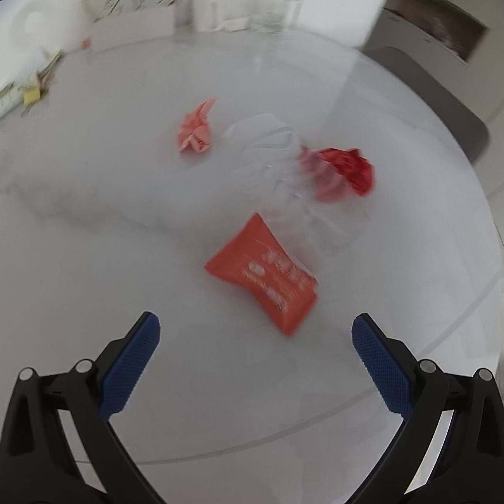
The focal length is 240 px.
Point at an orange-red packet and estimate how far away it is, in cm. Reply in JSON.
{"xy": [264, 274], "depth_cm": 15.7}
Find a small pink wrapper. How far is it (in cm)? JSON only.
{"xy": [196, 130], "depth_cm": 20.0}
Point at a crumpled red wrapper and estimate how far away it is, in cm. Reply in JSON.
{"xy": [345, 171], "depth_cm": 19.2}
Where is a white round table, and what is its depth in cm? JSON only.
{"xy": [105, 295], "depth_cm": 15.5}
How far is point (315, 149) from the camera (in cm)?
24.3
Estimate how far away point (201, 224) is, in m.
0.189
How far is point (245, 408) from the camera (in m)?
0.144
